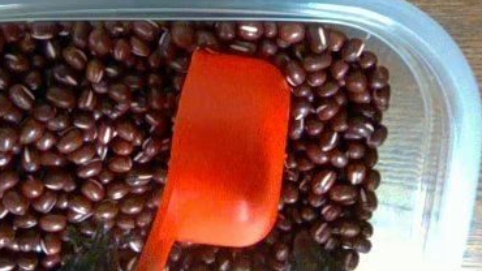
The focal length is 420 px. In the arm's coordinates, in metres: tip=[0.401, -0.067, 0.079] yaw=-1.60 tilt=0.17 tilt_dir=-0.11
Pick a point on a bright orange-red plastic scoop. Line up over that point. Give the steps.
Bright orange-red plastic scoop: at (219, 203)
Spot straight below the gripper: (207, 234)
Error right in the image: about 0.003 m
Error up in the image: about 0.009 m
Image right, in the arm's axes = (cos(yaw), sin(yaw)) = (cos(-1.60), sin(-1.60)) = (-0.029, -1.000)
Image up, in the arm's axes = (-sin(yaw), cos(yaw)) = (1.000, -0.029)
Move = error right * image right + error up * image up = 0.003 * (-0.029, -1.000) + 0.009 * (1.000, -0.029) = (0.009, -0.003) m
Target = tip + move = (0.401, -0.067) + (0.009, -0.003) = (0.410, -0.070) m
Distance to move = sqrt(0.009^2 + (-0.003)^2) = 0.009 m
Lined up before moving (within 0.02 m)? 0.009 < 0.02, so yes
